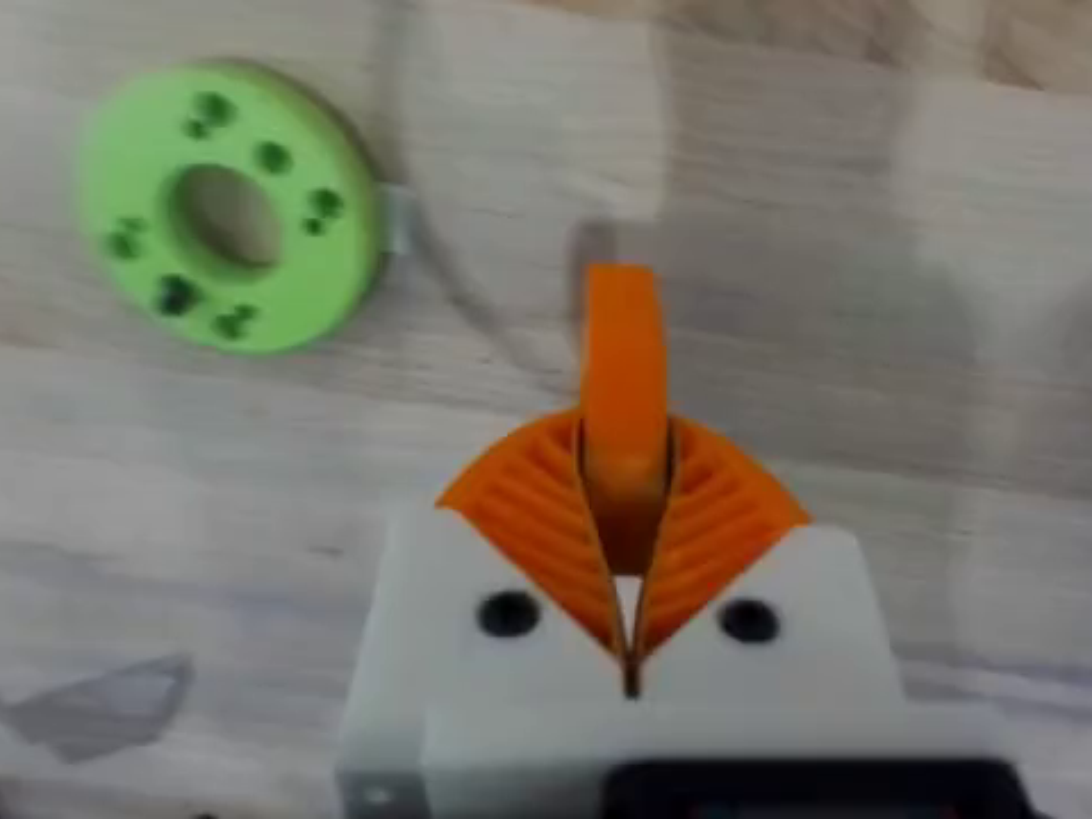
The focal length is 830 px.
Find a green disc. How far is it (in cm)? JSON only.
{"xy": [217, 114], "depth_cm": 24.2}
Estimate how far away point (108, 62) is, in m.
0.252
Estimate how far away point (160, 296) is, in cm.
26.2
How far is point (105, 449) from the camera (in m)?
0.321
